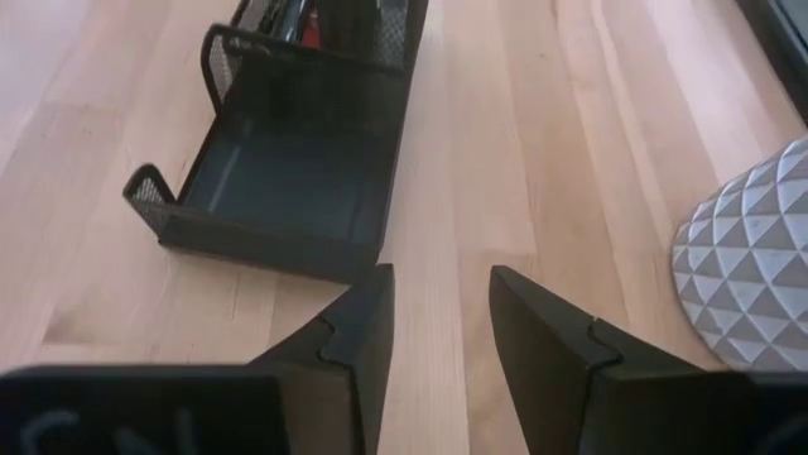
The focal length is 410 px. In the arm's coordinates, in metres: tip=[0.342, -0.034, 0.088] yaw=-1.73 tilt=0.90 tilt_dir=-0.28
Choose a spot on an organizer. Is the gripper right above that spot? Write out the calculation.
Organizer: at (284, 171)
Where the gripper would land: (394, 368)
Gap right in the image ≈ -0.064 m
Gap up in the image ≈ 0.101 m
Image right, in the arm's axes = (cos(yaw), sin(yaw)) = (cos(-1.73), sin(-1.73)) = (-0.159, -0.987)
Image up, in the arm's axes = (-sin(yaw), cos(yaw)) = (0.987, -0.159)
Move = gap right × image right + gap up × image up = -0.064 × (-0.159, -0.987) + 0.101 × (0.987, -0.159) = (0.110, 0.047) m
Goal = tip + move = (0.342, -0.034) + (0.110, 0.047) = (0.452, 0.013) m
Distance to move = √(0.110² + 0.047²) = 0.120 m
Lined up (within 0.02 m)? 0.120 ≥ 0.02, so no
